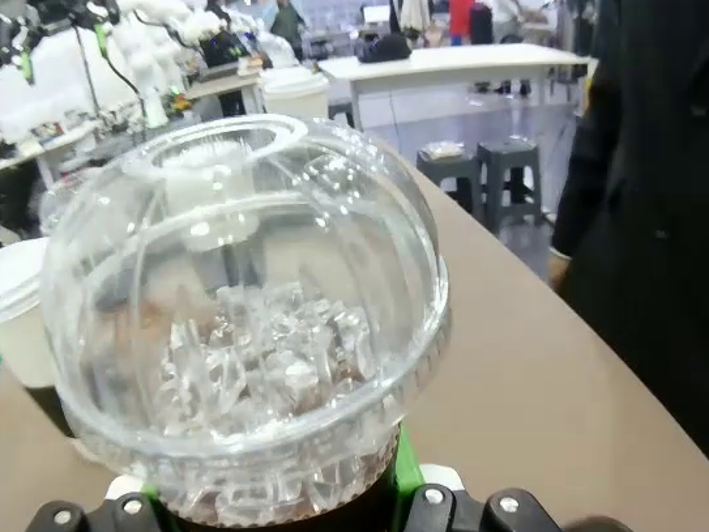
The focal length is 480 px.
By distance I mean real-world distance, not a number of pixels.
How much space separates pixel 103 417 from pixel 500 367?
323mm

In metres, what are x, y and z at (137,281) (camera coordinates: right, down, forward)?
(-0.045, 0.003, 0.093)

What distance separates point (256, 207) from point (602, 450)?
0.896 feet

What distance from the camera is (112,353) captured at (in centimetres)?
9.0

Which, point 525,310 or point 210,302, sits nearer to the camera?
point 210,302

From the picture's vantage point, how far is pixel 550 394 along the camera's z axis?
317mm

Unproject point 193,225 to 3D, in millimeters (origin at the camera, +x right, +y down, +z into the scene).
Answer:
(-34, -9, 97)

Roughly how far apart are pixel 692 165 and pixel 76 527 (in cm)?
40.0

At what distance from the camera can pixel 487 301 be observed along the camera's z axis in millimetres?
440

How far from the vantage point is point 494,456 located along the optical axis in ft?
0.942

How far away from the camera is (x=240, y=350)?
92 millimetres

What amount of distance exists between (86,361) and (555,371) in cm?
32.7

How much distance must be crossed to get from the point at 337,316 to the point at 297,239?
18 mm

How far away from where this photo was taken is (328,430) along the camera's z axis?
3.54 inches

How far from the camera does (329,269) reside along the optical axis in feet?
0.324

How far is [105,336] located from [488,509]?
0.307 feet

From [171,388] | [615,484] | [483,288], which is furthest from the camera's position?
[483,288]

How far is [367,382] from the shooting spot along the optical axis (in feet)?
0.313

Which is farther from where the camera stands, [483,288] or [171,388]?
[483,288]

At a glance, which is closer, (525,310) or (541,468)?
(541,468)

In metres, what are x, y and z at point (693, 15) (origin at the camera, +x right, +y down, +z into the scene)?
(0.256, -0.190, 0.253)

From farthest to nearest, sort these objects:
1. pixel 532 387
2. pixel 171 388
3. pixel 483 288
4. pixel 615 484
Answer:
pixel 483 288 > pixel 532 387 > pixel 615 484 > pixel 171 388

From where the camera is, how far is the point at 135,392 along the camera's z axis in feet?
0.290
